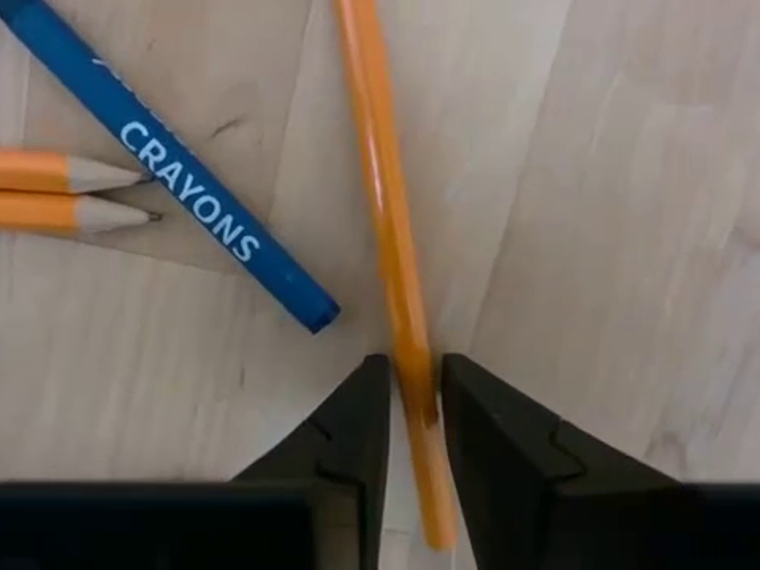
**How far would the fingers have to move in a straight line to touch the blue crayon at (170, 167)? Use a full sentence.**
The blue crayon at (170, 167) sits 6.3 cm from the gripper's fingertips.

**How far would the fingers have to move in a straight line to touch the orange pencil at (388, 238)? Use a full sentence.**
The orange pencil at (388, 238) sits 3.2 cm from the gripper's fingertips.

